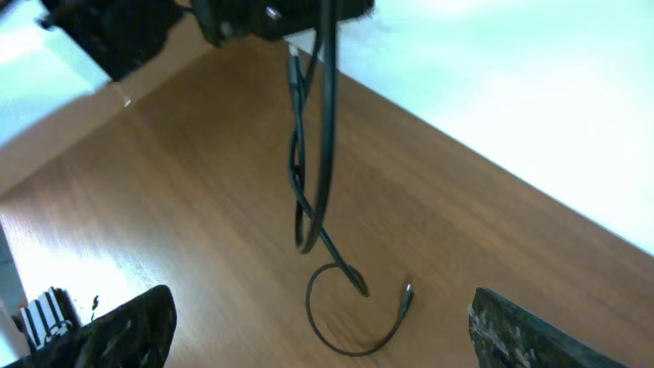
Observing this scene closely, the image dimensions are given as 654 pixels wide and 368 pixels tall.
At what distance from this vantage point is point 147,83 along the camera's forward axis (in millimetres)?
895

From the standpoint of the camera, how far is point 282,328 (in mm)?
528

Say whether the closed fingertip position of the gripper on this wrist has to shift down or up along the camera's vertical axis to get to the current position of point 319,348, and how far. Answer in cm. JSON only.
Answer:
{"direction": "down", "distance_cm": 21.7}

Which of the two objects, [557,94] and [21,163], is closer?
[557,94]

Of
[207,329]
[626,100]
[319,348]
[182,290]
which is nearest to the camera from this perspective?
[626,100]

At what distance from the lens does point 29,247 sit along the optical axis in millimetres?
701

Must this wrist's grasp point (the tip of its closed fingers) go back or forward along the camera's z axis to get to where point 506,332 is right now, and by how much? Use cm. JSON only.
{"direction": "back", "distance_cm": 1.9}

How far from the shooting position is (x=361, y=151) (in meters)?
0.680

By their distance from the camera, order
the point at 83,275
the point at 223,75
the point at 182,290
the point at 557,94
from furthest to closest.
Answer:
the point at 223,75 > the point at 83,275 > the point at 182,290 > the point at 557,94

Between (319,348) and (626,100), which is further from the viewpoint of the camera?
(319,348)

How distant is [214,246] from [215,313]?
0.401 feet

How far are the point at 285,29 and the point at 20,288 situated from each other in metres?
0.783

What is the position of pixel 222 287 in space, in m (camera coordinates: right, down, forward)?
(-0.179, 0.184, 0.581)

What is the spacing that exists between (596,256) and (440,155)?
0.943 ft

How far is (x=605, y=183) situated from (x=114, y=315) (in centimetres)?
59.8

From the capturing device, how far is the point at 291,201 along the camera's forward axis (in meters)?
0.647

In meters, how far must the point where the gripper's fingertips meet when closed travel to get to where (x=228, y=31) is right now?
0.191

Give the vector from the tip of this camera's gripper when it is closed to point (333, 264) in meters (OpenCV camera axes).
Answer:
(0.017, 0.104, 0.473)

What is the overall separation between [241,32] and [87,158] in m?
0.795

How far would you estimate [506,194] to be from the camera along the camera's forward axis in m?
0.578

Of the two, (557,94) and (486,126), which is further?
(486,126)

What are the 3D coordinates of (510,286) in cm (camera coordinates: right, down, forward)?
(28.4, 15.8, 50.2)

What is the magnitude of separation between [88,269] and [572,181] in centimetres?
87.8

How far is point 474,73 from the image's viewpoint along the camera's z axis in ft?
1.678

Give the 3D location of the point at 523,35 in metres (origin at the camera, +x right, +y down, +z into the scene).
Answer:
(0.252, -0.186, 0.414)

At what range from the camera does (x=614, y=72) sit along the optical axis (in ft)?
1.197

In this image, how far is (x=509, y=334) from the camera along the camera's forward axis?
7.5 centimetres
